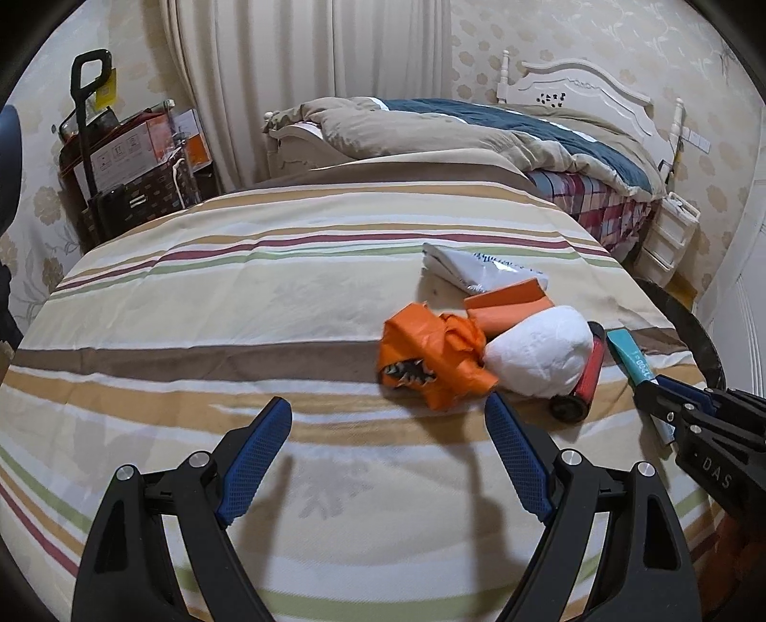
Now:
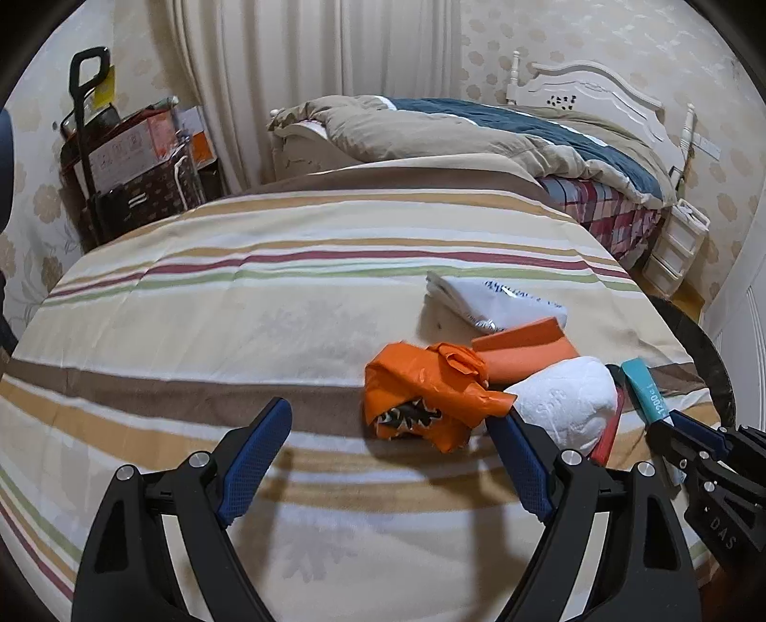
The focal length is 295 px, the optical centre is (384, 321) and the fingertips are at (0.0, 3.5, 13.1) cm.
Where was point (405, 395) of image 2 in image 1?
[408, 355]
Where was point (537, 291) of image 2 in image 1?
[522, 263]
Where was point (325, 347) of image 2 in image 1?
[336, 311]
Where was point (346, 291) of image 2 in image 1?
[353, 266]
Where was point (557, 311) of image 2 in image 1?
[539, 276]
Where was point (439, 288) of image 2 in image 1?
[435, 259]
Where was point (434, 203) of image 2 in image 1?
[428, 193]
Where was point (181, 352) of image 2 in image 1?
[199, 323]
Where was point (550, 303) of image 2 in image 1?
[533, 270]
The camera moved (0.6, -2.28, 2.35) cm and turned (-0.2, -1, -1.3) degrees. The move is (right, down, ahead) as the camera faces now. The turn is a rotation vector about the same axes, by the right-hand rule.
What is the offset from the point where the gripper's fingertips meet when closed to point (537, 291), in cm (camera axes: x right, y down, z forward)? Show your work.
Match in image 1: (522, 263)
Lens distortion: too large to triangulate
Estimated depth ≈ 20.0 cm
Right of the camera ≈ 11.5 cm
Down from the camera ≈ -2.3 cm
Offset = (right, down, depth) - fingertips = (11.5, -2.3, 20.0) - (0.0, 3.5, 13.1) = (11.5, -5.8, 6.9) cm
Between the fingers? no
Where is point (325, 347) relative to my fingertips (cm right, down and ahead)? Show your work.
Match in image 1: (336, 311)
Lens distortion: small
Without the rotation = (336, 311) rotated by (0.2, 1, 1.3) degrees = (342, 309)
Parallax in y = 309 - 347 = -38 px
Pixels from centre = 309 - 321 = -12 px
Depth = (focal length × move down - pixels from centre × move ahead) / parallax = (295 × (-2.28) - (-12) × 2.35) / (-38) = (-672.6 - (-28.2)) / (-38) = -644.4 / (-38) = 17.0 cm
Right of the camera = (x - centre x) × depth / focal length = (325 - 384) × 17.0 / 295 = -3.4 cm
Down from the camera = (y - centre y) × depth / focal length = (347 - 321) × 17.0 / 295 = 1.5 cm
Offset = (right, down, depth) - fingertips = (-3.4, 1.5, 17.0) - (0.0, 3.5, 13.1) = (-3.4, -2.0, 3.9) cm
Between the fingers? no
